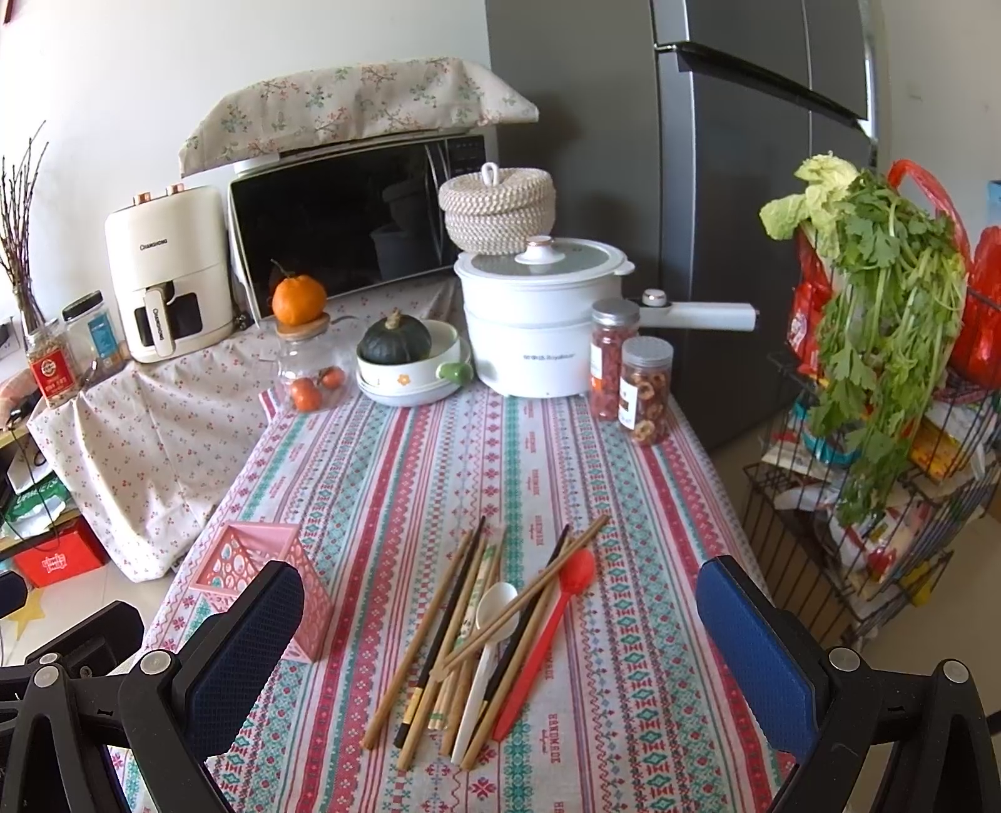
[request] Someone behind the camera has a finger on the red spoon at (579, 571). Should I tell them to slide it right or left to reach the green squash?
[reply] left
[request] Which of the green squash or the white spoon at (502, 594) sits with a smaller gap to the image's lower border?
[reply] the white spoon
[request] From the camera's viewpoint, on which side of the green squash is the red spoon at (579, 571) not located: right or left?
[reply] left
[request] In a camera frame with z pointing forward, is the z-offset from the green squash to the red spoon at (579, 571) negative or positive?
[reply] negative
